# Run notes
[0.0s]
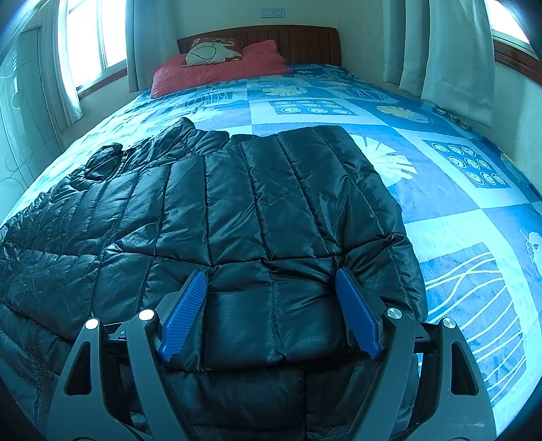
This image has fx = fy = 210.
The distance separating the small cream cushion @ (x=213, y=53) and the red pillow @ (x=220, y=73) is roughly 0.183 metres.
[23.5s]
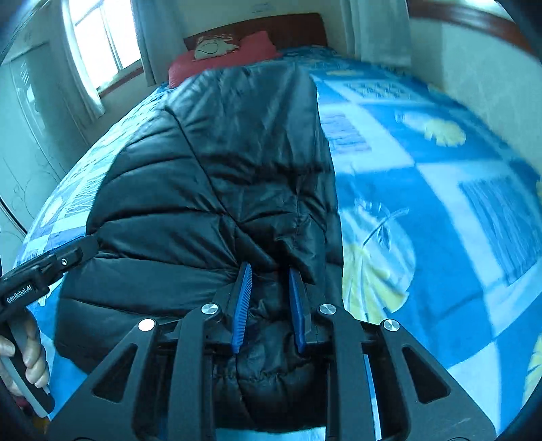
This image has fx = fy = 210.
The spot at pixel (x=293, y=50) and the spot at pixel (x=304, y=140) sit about 1.633 metres from each other.
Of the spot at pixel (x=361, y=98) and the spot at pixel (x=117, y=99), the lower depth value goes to the spot at pixel (x=361, y=98).
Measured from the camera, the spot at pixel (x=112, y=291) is 0.099 metres away.
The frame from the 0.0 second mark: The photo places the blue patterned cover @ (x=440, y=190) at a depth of 0.175 metres.
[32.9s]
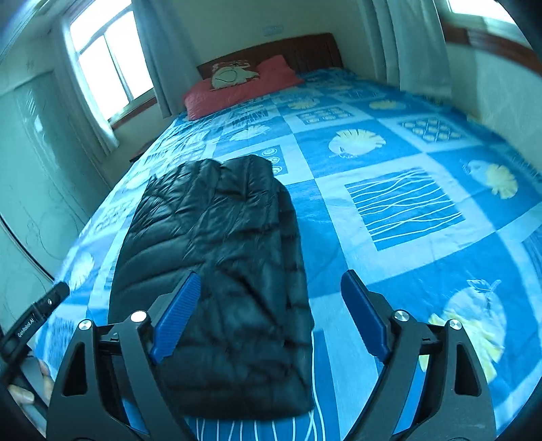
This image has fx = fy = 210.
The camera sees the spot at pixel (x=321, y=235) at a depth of 0.277 metres.
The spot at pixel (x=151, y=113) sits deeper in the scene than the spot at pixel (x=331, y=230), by 1.275 metres.
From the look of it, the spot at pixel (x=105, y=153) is 1.612 metres from the camera.
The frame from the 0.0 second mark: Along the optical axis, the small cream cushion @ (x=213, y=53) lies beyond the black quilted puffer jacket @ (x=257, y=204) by 0.720 metres.
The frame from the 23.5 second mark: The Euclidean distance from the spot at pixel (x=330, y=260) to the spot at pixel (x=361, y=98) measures 0.425 metres.
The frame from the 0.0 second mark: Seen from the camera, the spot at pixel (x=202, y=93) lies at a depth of 0.648 metres.
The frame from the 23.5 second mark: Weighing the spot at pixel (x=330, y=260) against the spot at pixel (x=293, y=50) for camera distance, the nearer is the spot at pixel (x=330, y=260).
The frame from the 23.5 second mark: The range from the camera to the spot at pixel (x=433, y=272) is 0.136 metres.
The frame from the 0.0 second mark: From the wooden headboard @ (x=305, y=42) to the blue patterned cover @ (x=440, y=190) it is 1.495 metres.
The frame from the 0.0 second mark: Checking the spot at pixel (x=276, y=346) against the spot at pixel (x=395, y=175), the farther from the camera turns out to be the spot at pixel (x=395, y=175).
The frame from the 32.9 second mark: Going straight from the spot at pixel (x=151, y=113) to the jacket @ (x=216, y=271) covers 2.054 metres.
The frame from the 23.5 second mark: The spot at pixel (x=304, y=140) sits 0.137 metres from the camera.
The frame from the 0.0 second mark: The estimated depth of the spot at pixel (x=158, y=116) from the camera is 0.488 metres.
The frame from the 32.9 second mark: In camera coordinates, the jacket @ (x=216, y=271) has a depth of 0.159 metres.
